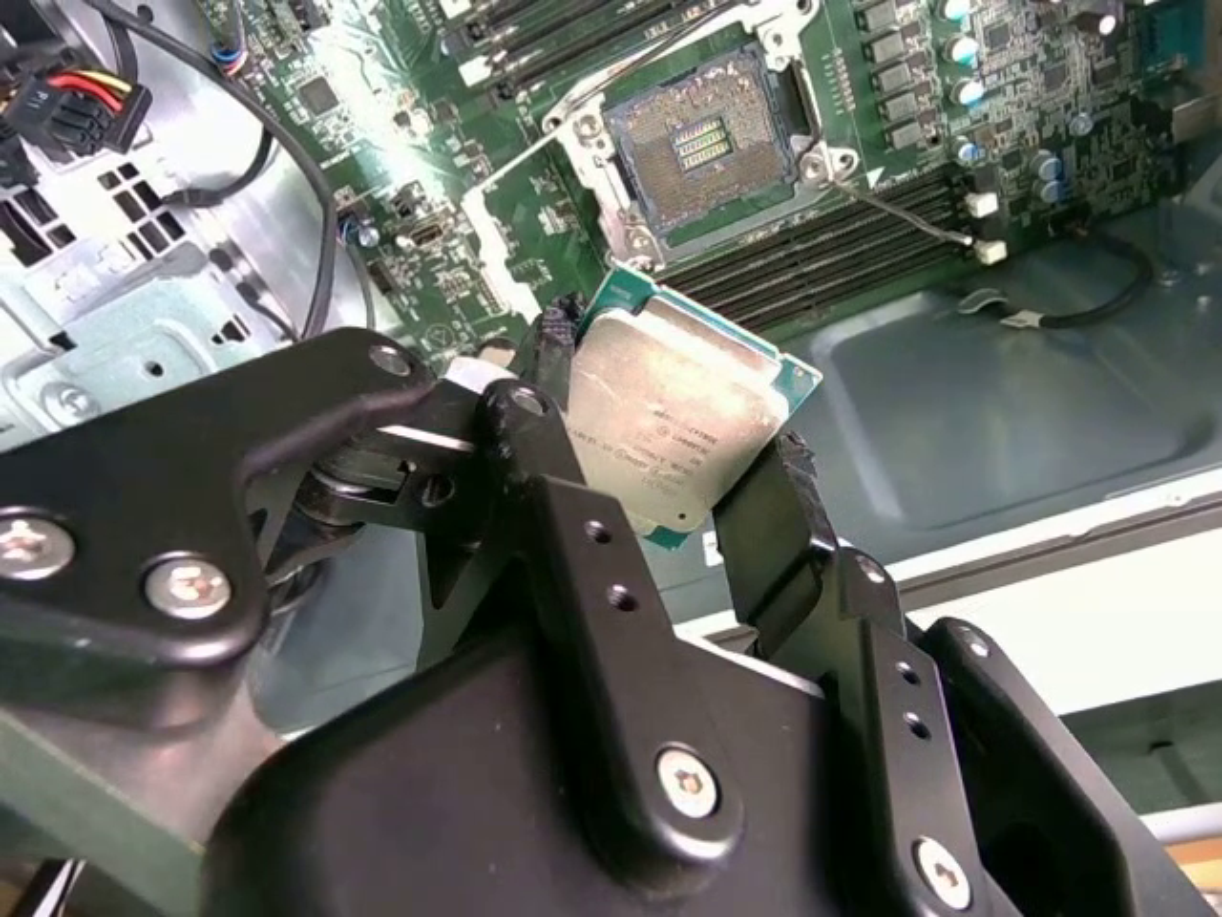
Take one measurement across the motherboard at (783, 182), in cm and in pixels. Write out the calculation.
Real size ≈ 32.2 cm
Edges: (331, 182), (1175, 182)
Size in pixels = 1175 - 331 = 844 px
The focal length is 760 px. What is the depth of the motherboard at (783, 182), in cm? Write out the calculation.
Distance from the camera = focal length × real size / size in pixels = 760 × 32.2 / 844 = 29.0 cm
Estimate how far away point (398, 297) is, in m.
0.32
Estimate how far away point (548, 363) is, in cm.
13.2
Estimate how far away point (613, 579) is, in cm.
8.3
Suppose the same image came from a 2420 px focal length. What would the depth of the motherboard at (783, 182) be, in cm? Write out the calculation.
Distance from the camera = focal length × real size / size in pixels = 2420 × 32.2 / 844 = 92.3 cm
